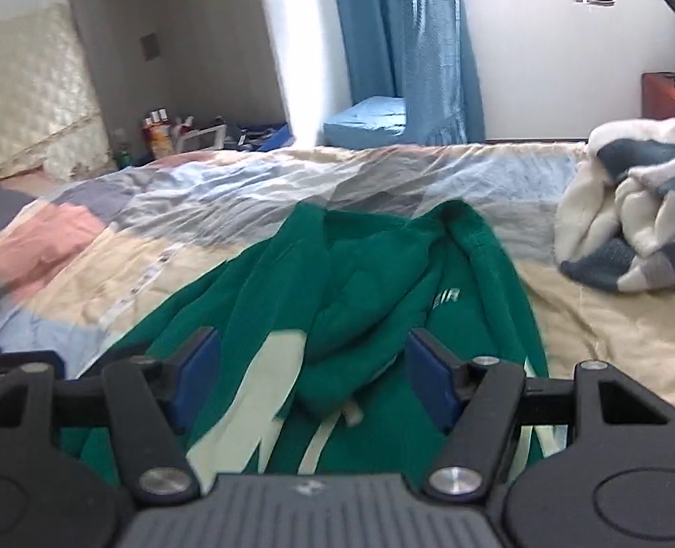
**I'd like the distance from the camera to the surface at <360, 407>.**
The surface at <360, 407> has a depth from the camera of 44.2 cm.

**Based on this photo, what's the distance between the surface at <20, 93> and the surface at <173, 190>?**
Measured point to point, the surface at <20, 93> and the surface at <173, 190> are 55.1 cm apart.

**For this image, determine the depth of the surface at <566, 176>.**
The surface at <566, 176> has a depth from the camera of 76.8 cm.

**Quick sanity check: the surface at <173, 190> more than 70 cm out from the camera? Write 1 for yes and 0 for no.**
1

